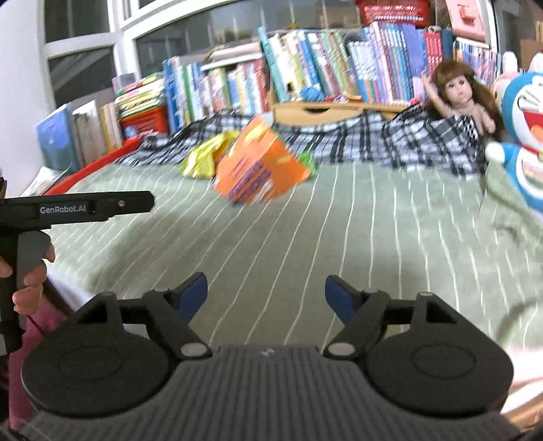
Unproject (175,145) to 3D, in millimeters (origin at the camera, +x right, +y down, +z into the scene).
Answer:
(-296, -227, 748)

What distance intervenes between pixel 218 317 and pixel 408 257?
20.0cm

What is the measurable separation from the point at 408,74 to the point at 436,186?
400mm

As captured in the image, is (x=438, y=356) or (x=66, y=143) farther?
(x=66, y=143)

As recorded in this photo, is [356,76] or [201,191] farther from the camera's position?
[356,76]

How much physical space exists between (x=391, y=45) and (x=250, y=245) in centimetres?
62.7

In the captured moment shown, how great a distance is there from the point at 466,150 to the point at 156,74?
930 mm

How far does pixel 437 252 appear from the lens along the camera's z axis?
0.231 meters

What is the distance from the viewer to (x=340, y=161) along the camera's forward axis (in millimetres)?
451

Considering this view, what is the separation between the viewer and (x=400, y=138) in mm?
534

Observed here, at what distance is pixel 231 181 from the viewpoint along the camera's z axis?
360 mm

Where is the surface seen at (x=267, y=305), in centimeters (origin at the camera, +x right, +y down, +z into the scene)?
(0.0, 7.9, 21.4)

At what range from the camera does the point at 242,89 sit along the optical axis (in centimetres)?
70.9

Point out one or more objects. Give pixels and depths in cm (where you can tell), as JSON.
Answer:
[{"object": "small green scrap", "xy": [306, 159]}, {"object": "black-and-white checked cloth", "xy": [400, 136], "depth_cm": 53.5}, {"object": "green striped bed cover", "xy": [339, 231], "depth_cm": 29.1}, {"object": "crumpled yellow wrapper", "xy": [207, 154], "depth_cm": 40.3}, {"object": "blue cat plush", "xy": [523, 136]}, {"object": "doll", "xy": [458, 95], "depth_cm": 38.0}]

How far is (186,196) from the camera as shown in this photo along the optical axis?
0.418m

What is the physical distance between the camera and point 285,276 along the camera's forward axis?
242 mm

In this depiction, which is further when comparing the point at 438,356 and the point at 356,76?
the point at 356,76

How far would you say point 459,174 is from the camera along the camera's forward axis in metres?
0.350
